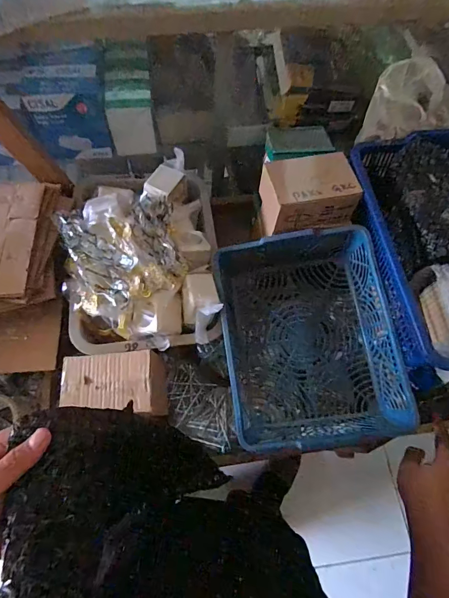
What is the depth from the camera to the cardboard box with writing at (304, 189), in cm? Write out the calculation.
Opposite edges: (260, 200), (361, 186)
True size across the view ≈ 14.6 cm
Apparent size = √((361 - 260)² + (200 - 186)²) = 102 px
Focal length ≈ 360 px
Distance from the camera = focal length × true size / apparent size = 360 × 14.6 / 102 = 51.5 cm
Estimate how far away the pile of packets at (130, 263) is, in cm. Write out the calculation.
Opposite edges: (123, 189), (123, 338)
True size across the view ≈ 21.9 cm
Apparent size = 338 - 189 = 149 px
Distance from the camera = focal length × true size / apparent size = 360 × 21.9 / 149 = 52.9 cm
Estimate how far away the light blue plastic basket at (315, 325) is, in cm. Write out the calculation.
Opposite edges: (309, 229), (339, 451)
True size across the view ≈ 32.8 cm
Apparent size = √((339 - 309)² + (451 - 229)²) = 224 px
Distance from the camera = focal length × true size / apparent size = 360 × 32.8 / 224 = 52.7 cm
